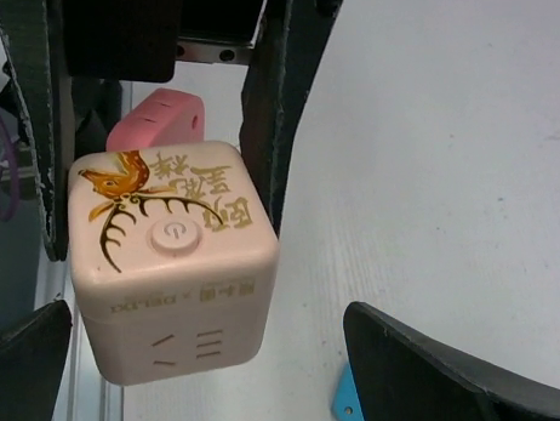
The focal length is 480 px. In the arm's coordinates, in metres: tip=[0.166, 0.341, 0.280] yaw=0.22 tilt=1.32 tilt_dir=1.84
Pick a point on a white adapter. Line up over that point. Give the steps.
White adapter: at (175, 248)
Spot straight below the gripper: (206, 313)
Offset right in the image ≈ -0.002 m
Offset up in the image ≈ 0.006 m
Image right, in the arm's axes = (cos(yaw), sin(yaw)) = (cos(0.22), sin(0.22)) = (0.976, 0.218)
Image up, in the arm's axes = (-sin(yaw), cos(yaw)) = (-0.218, 0.976)
Move = offset right * image right + offset up * image up = -0.002 * (0.976, 0.218) + 0.006 * (-0.218, 0.976) = (-0.003, 0.005) m
Goal = tip + move = (0.166, 0.341) + (-0.003, 0.005) = (0.163, 0.346) m
Distance to move = sqrt((-0.003)^2 + 0.005^2) = 0.006 m
Lined up before the move (within 0.02 m)? 0.006 < 0.02, so yes
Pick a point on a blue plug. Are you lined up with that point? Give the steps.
Blue plug: at (348, 411)
Spot straight below the gripper: (206, 313)
Offset right in the image ≈ 0.068 m
Offset up in the image ≈ 0.001 m
Image right, in the arm's axes = (cos(yaw), sin(yaw)) = (cos(0.22), sin(0.22)) = (0.976, 0.218)
Image up, in the arm's axes = (-sin(yaw), cos(yaw)) = (-0.218, 0.976)
Move = offset right * image right + offset up * image up = 0.068 * (0.976, 0.218) + 0.001 * (-0.218, 0.976) = (0.066, 0.016) m
Goal = tip + move = (0.166, 0.341) + (0.066, 0.016) = (0.232, 0.357) m
Distance to move = sqrt(0.066^2 + 0.016^2) = 0.068 m
Lined up (within 0.02 m)? 0.068 >= 0.02, so no
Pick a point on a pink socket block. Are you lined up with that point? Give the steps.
Pink socket block: at (170, 118)
Spot straight below the gripper: (206, 313)
Offset right in the image ≈ -0.013 m
Offset up in the image ≈ 0.075 m
Image right, in the arm's axes = (cos(yaw), sin(yaw)) = (cos(0.22), sin(0.22)) = (0.976, 0.218)
Image up, in the arm's axes = (-sin(yaw), cos(yaw)) = (-0.218, 0.976)
Move = offset right * image right + offset up * image up = -0.013 * (0.976, 0.218) + 0.075 * (-0.218, 0.976) = (-0.029, 0.070) m
Goal = tip + move = (0.166, 0.341) + (-0.029, 0.070) = (0.137, 0.411) m
Distance to move = sqrt((-0.029)^2 + 0.070^2) = 0.076 m
Lined up (within 0.02 m)? 0.076 >= 0.02, so no
